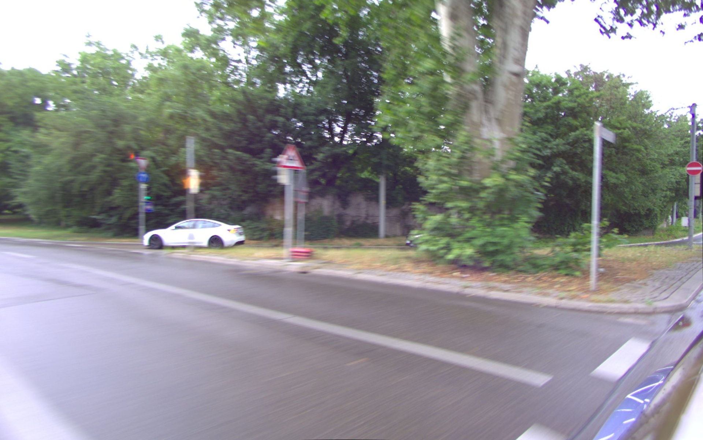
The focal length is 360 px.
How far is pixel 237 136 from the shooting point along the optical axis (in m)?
19.1

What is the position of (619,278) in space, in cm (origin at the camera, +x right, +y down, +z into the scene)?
(585, 130, 780)

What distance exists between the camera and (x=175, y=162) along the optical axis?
920 inches

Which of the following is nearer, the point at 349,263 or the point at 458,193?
the point at 458,193

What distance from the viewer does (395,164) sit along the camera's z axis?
24.7 m

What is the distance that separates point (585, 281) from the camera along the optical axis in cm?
754

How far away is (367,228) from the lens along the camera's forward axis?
76.3ft

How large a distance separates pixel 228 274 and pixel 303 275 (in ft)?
6.57

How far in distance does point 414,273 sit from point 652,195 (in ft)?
84.9

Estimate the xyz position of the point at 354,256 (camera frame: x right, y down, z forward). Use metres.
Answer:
(0.23, 1.20, 11.24)

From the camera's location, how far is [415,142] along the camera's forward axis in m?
9.95

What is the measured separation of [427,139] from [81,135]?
2213 centimetres

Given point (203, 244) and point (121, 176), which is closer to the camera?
point (203, 244)

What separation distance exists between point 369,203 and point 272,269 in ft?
46.2

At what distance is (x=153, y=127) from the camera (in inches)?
934

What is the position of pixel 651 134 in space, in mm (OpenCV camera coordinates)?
(22445, -5763, 26795)

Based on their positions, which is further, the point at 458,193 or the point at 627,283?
the point at 458,193

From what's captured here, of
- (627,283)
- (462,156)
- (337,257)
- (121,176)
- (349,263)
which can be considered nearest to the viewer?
(627,283)

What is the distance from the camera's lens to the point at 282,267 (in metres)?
10.5

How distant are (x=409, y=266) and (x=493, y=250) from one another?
207 cm

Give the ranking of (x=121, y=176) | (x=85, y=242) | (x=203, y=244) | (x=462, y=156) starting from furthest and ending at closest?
1. (x=121, y=176)
2. (x=85, y=242)
3. (x=203, y=244)
4. (x=462, y=156)

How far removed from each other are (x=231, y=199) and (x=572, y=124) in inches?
841

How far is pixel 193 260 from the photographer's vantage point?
502 inches
